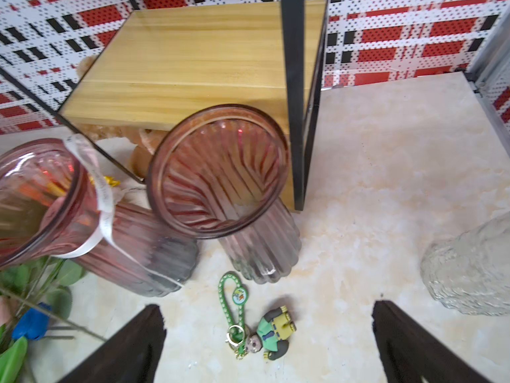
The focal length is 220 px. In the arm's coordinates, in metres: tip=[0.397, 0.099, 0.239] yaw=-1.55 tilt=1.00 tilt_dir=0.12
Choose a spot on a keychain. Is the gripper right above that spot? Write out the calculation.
Keychain: pixel (271, 333)
Where the gripper would land: (293, 329)
Gap right in the image ≈ -0.027 m
Gap up in the image ≈ -0.005 m
Image right, in the arm's axes = (cos(yaw), sin(yaw)) = (cos(-1.55), sin(-1.55)) = (0.021, -1.000)
Image up, in the arm's axes = (-sin(yaw), cos(yaw)) = (1.000, 0.021)
Move = gap right * image right + gap up * image up = -0.027 * (0.021, -1.000) + (-0.005) * (1.000, 0.021) = (-0.006, 0.027) m
New position = tip + move = (0.397, 0.099) + (-0.006, 0.027) = (0.391, 0.126) m
Length of the move = sqrt((-0.006)^2 + 0.027^2) = 0.028 m
Lined up (within 0.02 m)? 0.028 >= 0.02, so no
